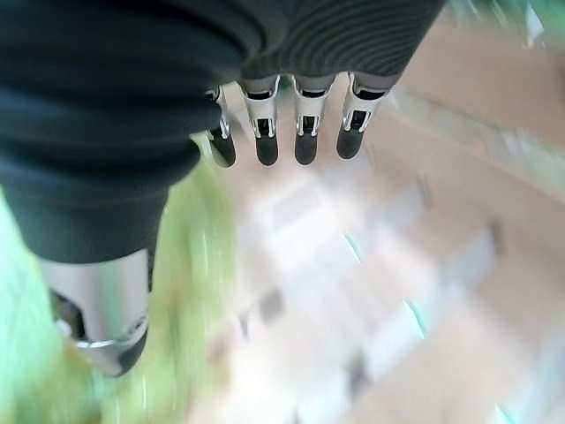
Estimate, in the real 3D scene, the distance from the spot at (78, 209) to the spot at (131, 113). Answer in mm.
21
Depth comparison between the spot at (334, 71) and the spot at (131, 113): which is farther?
spot at (334, 71)
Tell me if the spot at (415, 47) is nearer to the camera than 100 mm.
Yes
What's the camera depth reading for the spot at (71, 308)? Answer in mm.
67
